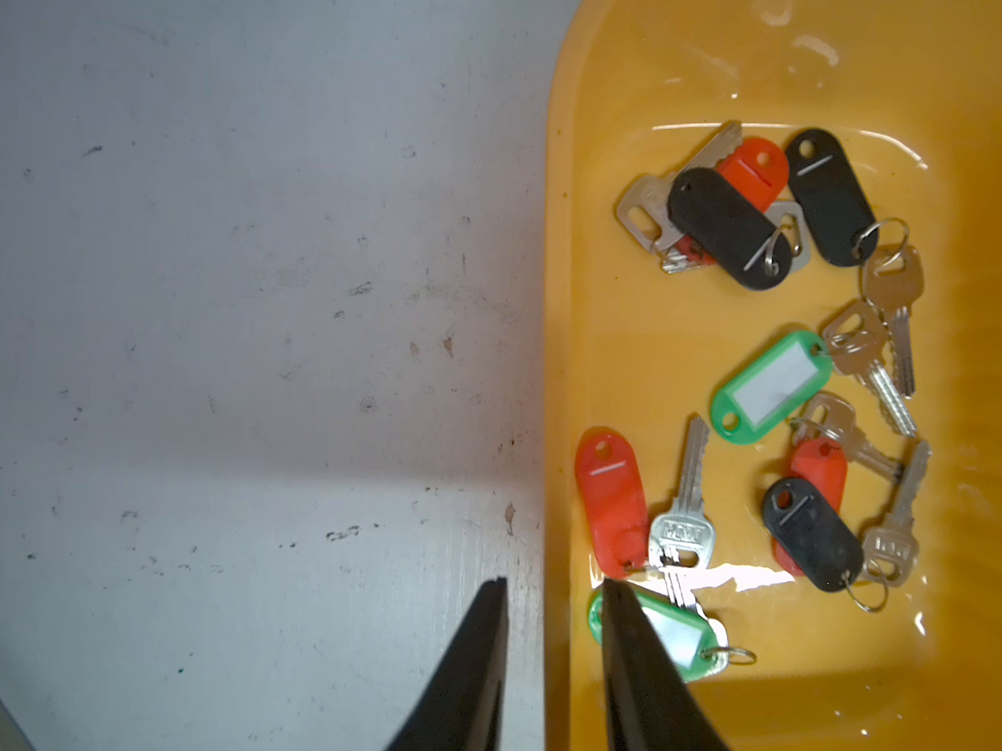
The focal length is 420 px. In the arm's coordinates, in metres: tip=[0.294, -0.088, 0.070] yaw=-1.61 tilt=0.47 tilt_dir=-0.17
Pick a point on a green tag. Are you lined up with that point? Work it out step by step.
Green tag: pixel (679, 638)
Going straight down, the gripper lands at: (551, 607)
Error right in the picture ≈ 0.050 m
Error up in the picture ≈ -0.041 m
Picture right, in the arm's axes = (cos(yaw), sin(yaw)) = (cos(-1.61), sin(-1.61)) = (-0.039, -0.999)
Picture up, in the arm's axes = (-sin(yaw), cos(yaw)) = (0.999, -0.039)
Move = error right · picture right + error up · picture up = 0.050 · (-0.039, -0.999) + (-0.041) · (0.999, -0.039) = (-0.043, -0.048) m
Goal = tip + move = (0.294, -0.088) + (-0.043, -0.048) = (0.251, -0.136) m
Length of the move = √((-0.043)² + (-0.048)²) = 0.064 m
Lined up (within 0.02 m)? 0.064 ≥ 0.02, so no
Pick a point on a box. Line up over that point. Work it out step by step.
Box: pixel (558, 293)
Going straight down, the gripper lands at: (551, 607)
Error right in the picture ≈ 0.001 m
Error up in the picture ≈ 0.065 m
Picture right, in the arm's axes = (cos(yaw), sin(yaw)) = (cos(-1.61), sin(-1.61)) = (-0.039, -0.999)
Picture up, in the arm's axes = (-sin(yaw), cos(yaw)) = (0.999, -0.039)
Move = error right · picture right + error up · picture up = 0.001 · (-0.039, -0.999) + 0.065 · (0.999, -0.039) = (0.065, -0.004) m
Goal = tip + move = (0.294, -0.088) + (0.065, -0.004) = (0.359, -0.092) m
Length of the move = √(0.065² + (-0.004)²) = 0.065 m
Lined up to begin with (within 0.02 m)? 0.065 ≥ 0.02, so no
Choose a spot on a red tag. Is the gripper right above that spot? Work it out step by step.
Red tag: pixel (610, 500)
Going straight down, the gripper lands at: (551, 607)
Error right in the picture ≈ 0.024 m
Error up in the picture ≈ 0.007 m
Picture right, in the arm's axes = (cos(yaw), sin(yaw)) = (cos(-1.61), sin(-1.61)) = (-0.039, -0.999)
Picture up, in the arm's axes = (-sin(yaw), cos(yaw)) = (0.999, -0.039)
Move = error right · picture right + error up · picture up = 0.024 · (-0.039, -0.999) + 0.007 · (0.999, -0.039) = (0.006, -0.024) m
Goal = tip + move = (0.294, -0.088) + (0.006, -0.024) = (0.300, -0.112) m
Length of the move = √(0.006² + (-0.024)²) = 0.025 m
Lined up (within 0.02 m)? 0.025 ≥ 0.02, so no
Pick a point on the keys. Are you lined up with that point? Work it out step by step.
Keys: pixel (770, 382)
Going straight down, the gripper lands at: (551, 607)
Error right in the picture ≈ 0.084 m
Error up in the picture ≈ 0.045 m
Picture right, in the arm's axes = (cos(yaw), sin(yaw)) = (cos(-1.61), sin(-1.61)) = (-0.039, -0.999)
Picture up, in the arm's axes = (-sin(yaw), cos(yaw)) = (0.999, -0.039)
Move = error right · picture right + error up · picture up = 0.084 · (-0.039, -0.999) + 0.045 · (0.999, -0.039) = (0.042, -0.086) m
Goal = tip + move = (0.294, -0.088) + (0.042, -0.086) = (0.336, -0.174) m
Length of the move = √(0.042² + (-0.086)²) = 0.096 m
Lined up (within 0.02 m)? 0.096 ≥ 0.02, so no
